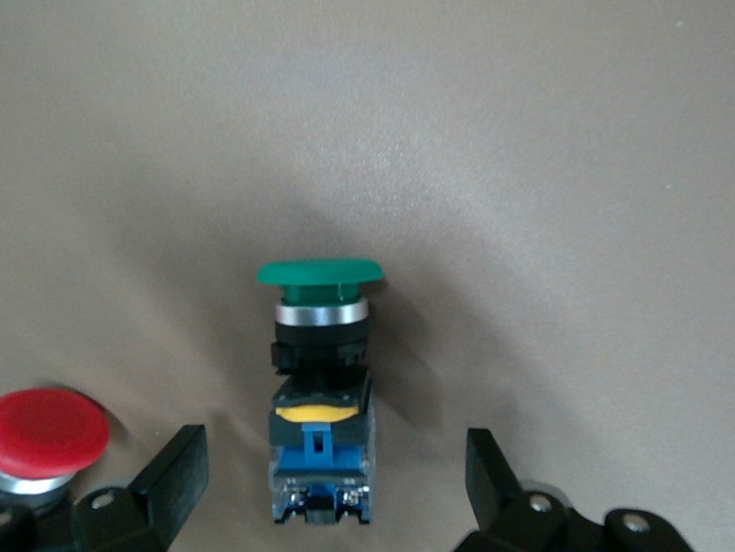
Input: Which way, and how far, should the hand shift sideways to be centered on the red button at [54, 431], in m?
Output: Left 0.095 m.
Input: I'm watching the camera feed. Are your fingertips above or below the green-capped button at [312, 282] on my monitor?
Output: Below.
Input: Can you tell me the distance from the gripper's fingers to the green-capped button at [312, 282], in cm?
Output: 7.0 cm.
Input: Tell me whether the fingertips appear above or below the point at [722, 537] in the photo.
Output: Above.
